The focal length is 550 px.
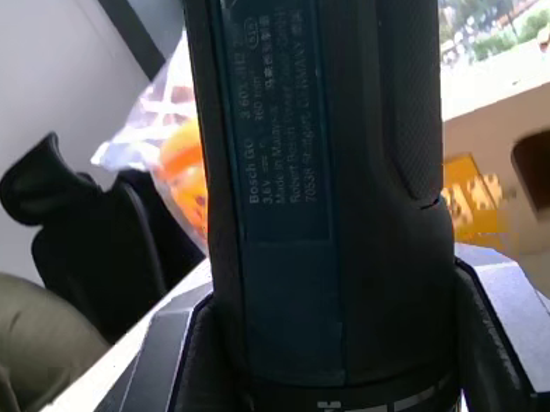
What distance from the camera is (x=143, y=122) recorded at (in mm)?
687

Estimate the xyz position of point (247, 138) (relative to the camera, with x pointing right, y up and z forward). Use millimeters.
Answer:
(-3, 9, 71)

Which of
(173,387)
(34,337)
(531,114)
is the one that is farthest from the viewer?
(34,337)

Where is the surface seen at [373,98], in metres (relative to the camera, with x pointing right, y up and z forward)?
(0.012, 0.013, 0.067)

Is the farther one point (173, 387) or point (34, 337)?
point (34, 337)

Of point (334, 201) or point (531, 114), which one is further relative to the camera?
point (531, 114)

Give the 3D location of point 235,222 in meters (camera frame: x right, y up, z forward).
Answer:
(-0.005, -0.002, 0.074)

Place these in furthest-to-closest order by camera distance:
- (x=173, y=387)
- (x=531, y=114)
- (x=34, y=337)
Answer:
(x=34, y=337)
(x=531, y=114)
(x=173, y=387)

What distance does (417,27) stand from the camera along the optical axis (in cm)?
6.8

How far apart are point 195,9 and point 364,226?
0.04 m

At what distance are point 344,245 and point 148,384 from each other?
0.03m

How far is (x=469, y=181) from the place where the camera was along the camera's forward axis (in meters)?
0.41

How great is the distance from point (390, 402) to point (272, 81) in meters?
0.05

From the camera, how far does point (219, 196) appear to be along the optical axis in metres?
0.07

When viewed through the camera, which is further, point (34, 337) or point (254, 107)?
point (34, 337)

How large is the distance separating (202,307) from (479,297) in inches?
1.57

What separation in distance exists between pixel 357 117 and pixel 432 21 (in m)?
0.02

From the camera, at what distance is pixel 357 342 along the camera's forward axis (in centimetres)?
7.3

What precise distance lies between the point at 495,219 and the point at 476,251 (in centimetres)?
36.3

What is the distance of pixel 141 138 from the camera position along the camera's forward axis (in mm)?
696

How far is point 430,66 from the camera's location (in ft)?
0.23

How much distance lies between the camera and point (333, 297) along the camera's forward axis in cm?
7.2

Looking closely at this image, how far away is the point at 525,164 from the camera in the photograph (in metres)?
0.40
